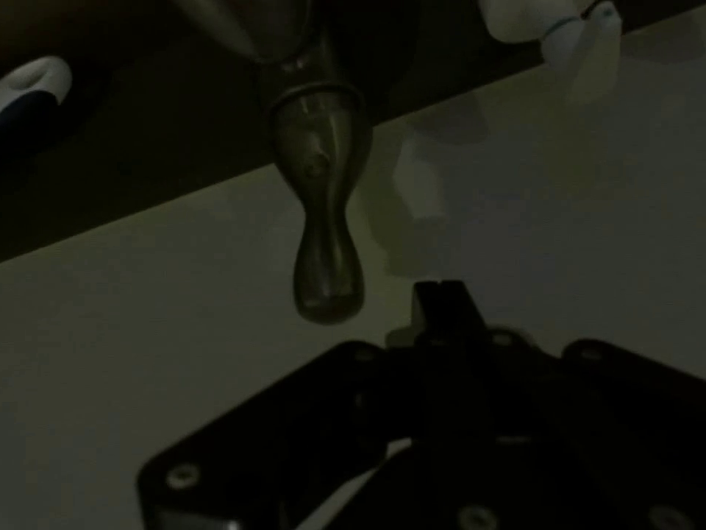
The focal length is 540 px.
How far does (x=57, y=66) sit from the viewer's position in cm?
33.7

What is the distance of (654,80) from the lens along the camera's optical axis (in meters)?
0.323

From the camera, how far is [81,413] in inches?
14.77

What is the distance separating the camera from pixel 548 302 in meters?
0.321

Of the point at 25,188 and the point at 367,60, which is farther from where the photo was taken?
the point at 25,188

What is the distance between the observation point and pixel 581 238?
32.1 cm

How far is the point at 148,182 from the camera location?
14.98 inches

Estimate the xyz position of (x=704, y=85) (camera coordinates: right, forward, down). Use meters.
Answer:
(0.205, 0.317, -0.105)

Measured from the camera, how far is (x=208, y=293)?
367 millimetres

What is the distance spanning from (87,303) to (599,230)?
1.135ft

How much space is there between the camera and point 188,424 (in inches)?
14.11

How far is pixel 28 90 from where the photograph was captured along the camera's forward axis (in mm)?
327

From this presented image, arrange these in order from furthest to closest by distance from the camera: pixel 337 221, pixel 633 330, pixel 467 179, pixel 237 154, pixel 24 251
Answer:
pixel 24 251, pixel 237 154, pixel 467 179, pixel 633 330, pixel 337 221

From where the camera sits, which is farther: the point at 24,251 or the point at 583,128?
the point at 24,251

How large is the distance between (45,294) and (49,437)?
0.102m

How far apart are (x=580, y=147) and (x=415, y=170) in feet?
0.326

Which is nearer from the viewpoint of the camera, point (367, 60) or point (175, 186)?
point (367, 60)

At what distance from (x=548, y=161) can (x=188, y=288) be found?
24.9 centimetres

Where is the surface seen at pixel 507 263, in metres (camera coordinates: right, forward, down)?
(0.093, 0.328, -0.001)

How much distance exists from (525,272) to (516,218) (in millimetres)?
33

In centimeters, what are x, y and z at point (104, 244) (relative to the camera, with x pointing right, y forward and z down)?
(-18.0, 38.9, -1.5)

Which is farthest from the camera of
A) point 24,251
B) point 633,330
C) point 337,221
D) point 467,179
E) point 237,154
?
point 24,251

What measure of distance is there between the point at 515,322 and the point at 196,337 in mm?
208
